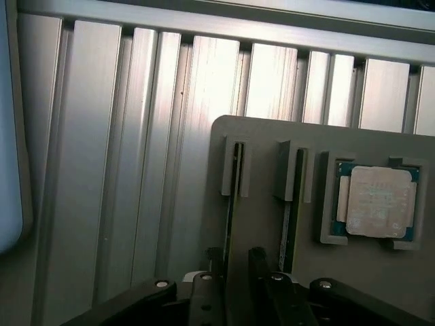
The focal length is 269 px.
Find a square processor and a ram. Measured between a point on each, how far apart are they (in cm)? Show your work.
Square processor: at (378, 202), depth ≈ 16.3 cm
Ram: at (233, 197), depth ≈ 15.8 cm
Difference across the image ≈ 9.0 cm
Depth difference = 16.3 - 15.8 = 0.5 cm
Distance = √(difference across the image² + depth difference²) = √(9.0² + 0.5²) = 9.0 cm
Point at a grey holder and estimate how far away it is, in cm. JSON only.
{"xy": [266, 140], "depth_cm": 17.6}
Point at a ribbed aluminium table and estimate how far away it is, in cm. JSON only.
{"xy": [103, 169], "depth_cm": 18.0}
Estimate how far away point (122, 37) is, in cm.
18.2
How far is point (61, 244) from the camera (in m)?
0.18
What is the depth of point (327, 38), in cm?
18.3
